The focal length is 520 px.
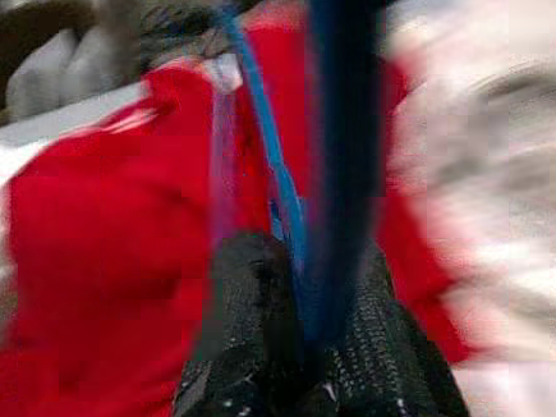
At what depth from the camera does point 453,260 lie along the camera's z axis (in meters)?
0.195

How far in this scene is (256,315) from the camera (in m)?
0.069

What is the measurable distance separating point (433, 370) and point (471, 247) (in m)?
0.148

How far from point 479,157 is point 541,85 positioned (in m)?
0.036

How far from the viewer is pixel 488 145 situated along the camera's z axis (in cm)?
22.0

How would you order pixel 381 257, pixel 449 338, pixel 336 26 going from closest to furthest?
pixel 336 26 → pixel 381 257 → pixel 449 338

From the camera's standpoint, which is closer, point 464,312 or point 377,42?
point 377,42

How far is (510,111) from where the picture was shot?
214 mm

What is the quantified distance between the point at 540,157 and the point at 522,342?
0.244 ft

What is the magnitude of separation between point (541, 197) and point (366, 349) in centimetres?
17.3

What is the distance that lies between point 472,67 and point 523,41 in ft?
0.075

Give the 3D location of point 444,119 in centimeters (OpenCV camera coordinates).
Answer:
(7.6, -4.1, 24.0)

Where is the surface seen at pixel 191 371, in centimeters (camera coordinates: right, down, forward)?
(-1.1, 2.1, 6.5)

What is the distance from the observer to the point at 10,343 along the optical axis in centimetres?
23.6

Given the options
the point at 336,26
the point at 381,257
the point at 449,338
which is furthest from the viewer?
the point at 449,338

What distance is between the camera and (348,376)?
61 mm

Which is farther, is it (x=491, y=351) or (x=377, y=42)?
(x=491, y=351)

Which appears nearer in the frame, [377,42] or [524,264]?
[377,42]

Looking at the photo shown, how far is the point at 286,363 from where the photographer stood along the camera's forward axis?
64 millimetres

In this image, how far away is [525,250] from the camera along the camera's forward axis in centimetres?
20.0

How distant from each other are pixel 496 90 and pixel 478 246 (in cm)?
7.1

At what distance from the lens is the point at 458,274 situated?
0.191 metres

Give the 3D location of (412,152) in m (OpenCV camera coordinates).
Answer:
(0.061, -0.025, 0.238)
